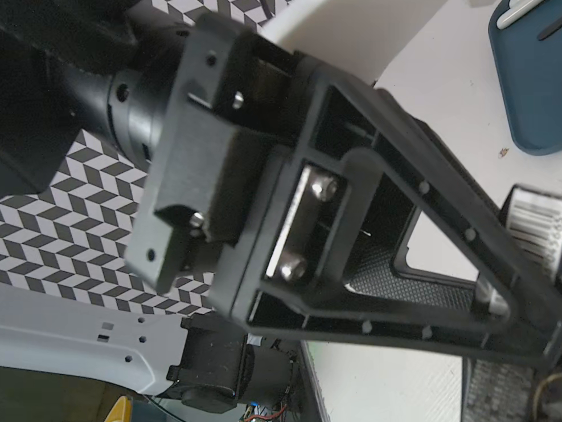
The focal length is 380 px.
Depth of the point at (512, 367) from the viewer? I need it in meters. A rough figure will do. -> Approximately 0.08 m.
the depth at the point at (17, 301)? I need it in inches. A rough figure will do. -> Approximately 16 in.
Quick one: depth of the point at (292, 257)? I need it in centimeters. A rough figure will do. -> Close to 10 cm.
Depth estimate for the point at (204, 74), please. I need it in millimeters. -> Depth: 96 mm.
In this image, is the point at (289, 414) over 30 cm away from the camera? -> Yes
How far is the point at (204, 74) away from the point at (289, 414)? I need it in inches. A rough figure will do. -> About 16 in, straight-line.
